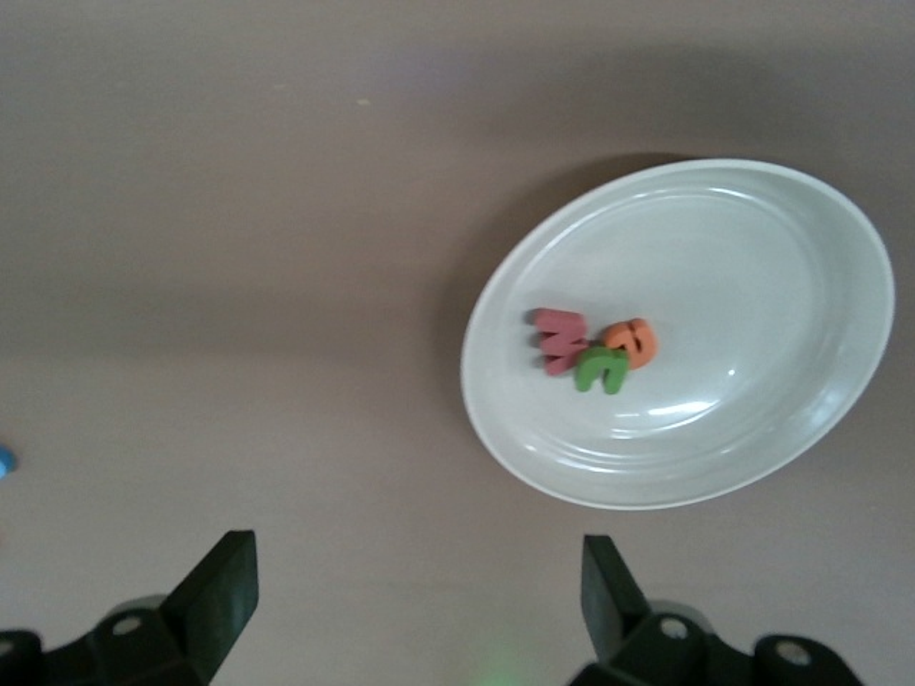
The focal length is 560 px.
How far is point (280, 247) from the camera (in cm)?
25.7
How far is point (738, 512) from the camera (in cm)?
35.4
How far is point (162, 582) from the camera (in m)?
0.404
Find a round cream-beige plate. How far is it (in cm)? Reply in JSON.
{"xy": [744, 257], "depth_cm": 25.3}
